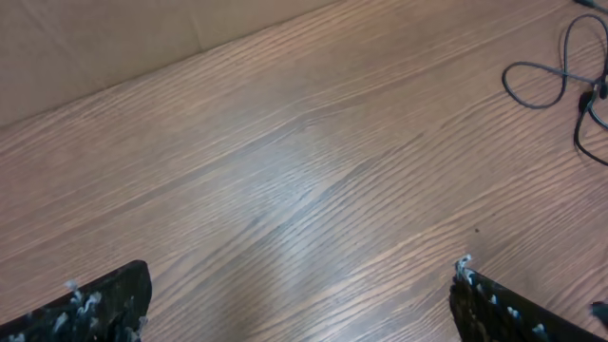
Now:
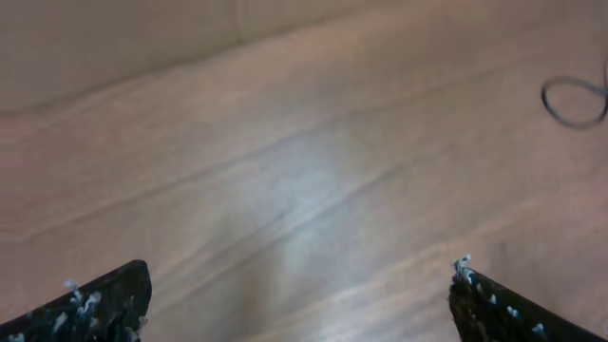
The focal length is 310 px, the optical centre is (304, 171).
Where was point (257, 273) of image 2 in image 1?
[236, 279]
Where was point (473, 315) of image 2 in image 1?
on the gripper
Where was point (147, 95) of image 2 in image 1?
[110, 109]
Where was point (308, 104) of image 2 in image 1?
[275, 105]
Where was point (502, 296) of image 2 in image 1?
on the gripper
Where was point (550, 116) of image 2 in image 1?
[512, 99]
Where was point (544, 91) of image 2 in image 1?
[504, 76]
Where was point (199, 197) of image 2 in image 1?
[172, 208]
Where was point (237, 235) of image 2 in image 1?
[212, 242]
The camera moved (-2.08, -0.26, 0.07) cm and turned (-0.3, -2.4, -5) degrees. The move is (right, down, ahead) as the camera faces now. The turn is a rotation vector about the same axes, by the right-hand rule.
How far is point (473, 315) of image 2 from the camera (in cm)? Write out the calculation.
In image 1: it moves with the camera, so can't triangulate
Estimated depth ≈ 8.4 cm
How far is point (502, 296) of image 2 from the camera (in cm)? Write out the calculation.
In image 1: it moves with the camera, so can't triangulate
Estimated depth ≈ 7.3 cm
